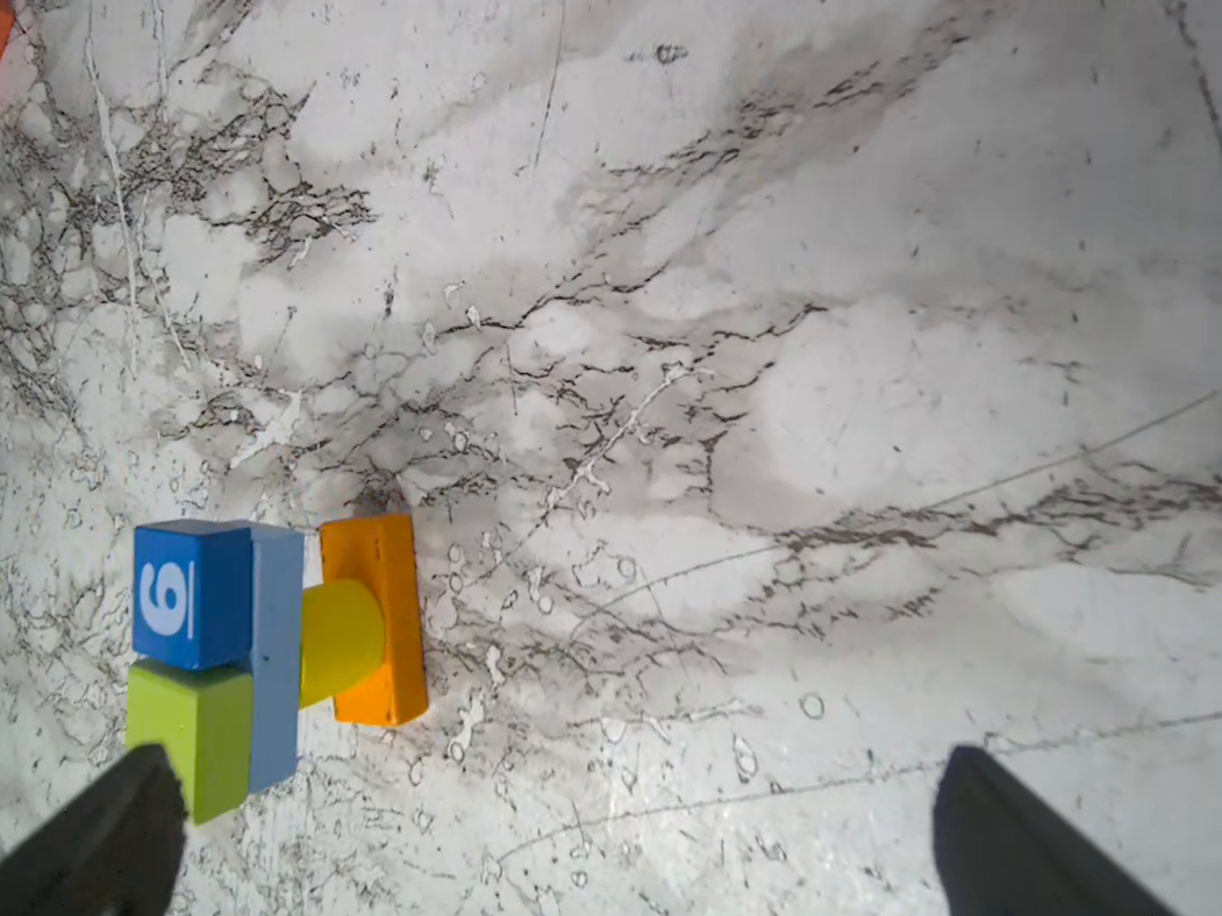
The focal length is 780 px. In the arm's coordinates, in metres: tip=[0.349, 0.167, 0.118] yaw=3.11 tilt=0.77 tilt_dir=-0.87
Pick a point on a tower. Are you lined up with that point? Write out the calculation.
Tower: at (263, 645)
Spot straight below the gripper: (797, 612)
Offset right in the picture: about -0.120 m
Offset up in the picture: about -0.012 m
Picture right, in the arm's axes = (cos(yaw), sin(yaw)) = (cos(3.11), sin(3.11)) = (-1.000, 0.032)
Picture up, in the arm's axes = (-sin(yaw), cos(yaw)) = (-0.032, -1.000)
Move = offset right * picture right + offset up * picture up = -0.120 * (-1.000, 0.032) + (-0.012) * (-0.032, -1.000) = (0.120, 0.008) m
New position = tip + move = (0.349, 0.167) + (0.120, 0.008) = (0.469, 0.175) m
Distance to move = sqrt(0.120^2 + 0.008^2) = 0.120 m
Lined up (within 0.02 m)? 0.120 >= 0.02, so no
